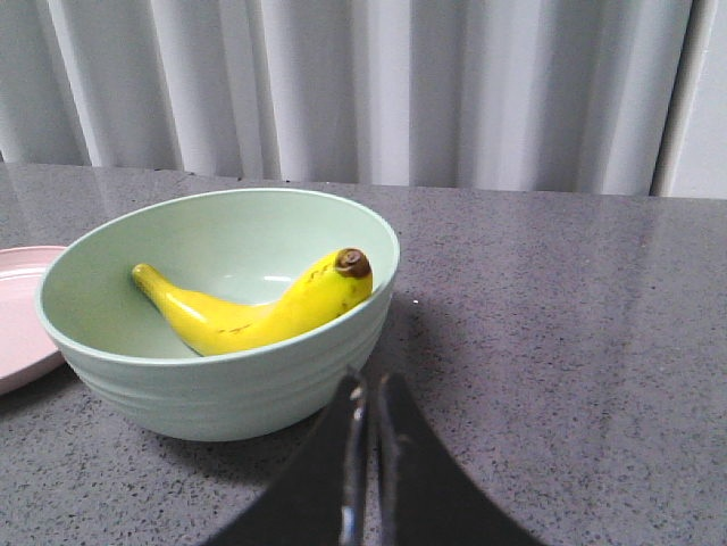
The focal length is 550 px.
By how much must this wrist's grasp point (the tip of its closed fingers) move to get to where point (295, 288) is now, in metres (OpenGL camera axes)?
(-0.040, 0.017, -0.183)

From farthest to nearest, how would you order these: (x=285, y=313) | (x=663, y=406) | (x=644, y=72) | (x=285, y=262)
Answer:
(x=644, y=72)
(x=285, y=262)
(x=663, y=406)
(x=285, y=313)

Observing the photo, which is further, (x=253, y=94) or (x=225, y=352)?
(x=253, y=94)

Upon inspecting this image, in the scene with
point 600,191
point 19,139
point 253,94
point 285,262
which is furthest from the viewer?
point 19,139

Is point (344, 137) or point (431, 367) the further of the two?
point (344, 137)

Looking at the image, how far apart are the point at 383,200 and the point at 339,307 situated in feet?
1.19

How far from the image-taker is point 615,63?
57.1 cm

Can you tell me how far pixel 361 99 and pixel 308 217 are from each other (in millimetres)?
306

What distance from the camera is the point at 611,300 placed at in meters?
0.43

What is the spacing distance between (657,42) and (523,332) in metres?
0.34

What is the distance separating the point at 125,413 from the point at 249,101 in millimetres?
493

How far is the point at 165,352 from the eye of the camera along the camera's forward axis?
0.35m

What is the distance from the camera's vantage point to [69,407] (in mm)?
344

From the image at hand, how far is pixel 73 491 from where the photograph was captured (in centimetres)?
28.9

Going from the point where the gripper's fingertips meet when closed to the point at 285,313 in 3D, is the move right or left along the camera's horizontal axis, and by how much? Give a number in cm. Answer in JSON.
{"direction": "left", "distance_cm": 4.5}

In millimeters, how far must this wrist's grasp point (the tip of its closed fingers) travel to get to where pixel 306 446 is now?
33

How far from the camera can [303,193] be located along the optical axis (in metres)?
0.39

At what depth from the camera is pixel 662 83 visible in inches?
21.97

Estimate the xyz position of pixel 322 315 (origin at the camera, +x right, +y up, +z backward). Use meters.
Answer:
(-0.023, -0.028, -0.282)

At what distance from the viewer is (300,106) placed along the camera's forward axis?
0.67 metres

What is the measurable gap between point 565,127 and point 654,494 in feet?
1.43

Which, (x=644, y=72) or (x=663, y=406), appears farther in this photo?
(x=644, y=72)

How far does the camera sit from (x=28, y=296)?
457mm

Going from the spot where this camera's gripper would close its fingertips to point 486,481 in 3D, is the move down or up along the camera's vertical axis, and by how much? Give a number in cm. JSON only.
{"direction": "down", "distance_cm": 8.1}

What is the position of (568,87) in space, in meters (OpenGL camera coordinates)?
(0.213, 0.185, -0.594)

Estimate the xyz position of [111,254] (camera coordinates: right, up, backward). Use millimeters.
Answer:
(-161, 4, -353)

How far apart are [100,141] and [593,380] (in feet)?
2.23
